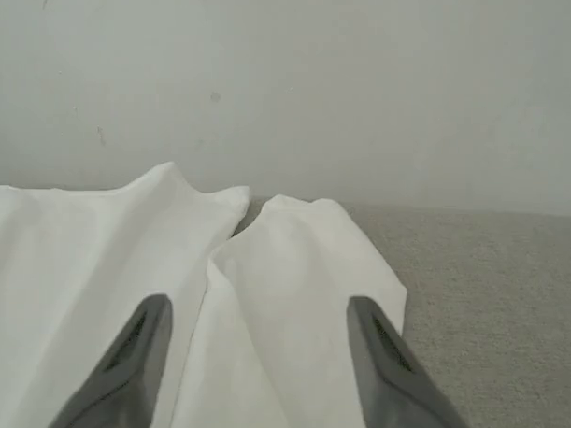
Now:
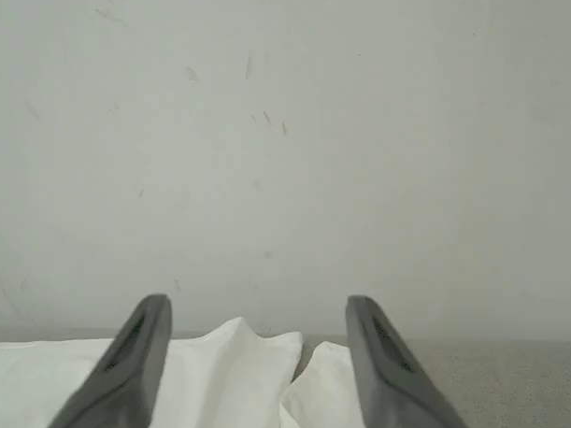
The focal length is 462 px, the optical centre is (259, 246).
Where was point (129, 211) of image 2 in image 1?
[32, 27]
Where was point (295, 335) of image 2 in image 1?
[242, 190]
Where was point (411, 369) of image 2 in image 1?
on the gripper
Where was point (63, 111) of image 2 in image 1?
out of view
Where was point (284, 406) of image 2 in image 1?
[215, 263]
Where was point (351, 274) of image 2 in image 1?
[318, 128]
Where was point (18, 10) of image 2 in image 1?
out of view
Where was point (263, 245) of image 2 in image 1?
[209, 83]
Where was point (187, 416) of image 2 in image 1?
[79, 271]
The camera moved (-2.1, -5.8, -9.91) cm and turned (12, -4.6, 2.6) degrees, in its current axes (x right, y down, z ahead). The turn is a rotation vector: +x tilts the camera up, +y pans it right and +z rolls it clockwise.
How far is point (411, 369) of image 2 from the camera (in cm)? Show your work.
In image 1: it moves with the camera, so can't triangulate
Depth by eye ≈ 8.6 cm
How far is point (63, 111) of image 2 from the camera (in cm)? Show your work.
In image 1: out of view, so can't triangulate
Depth by eye ≈ 53.6 cm
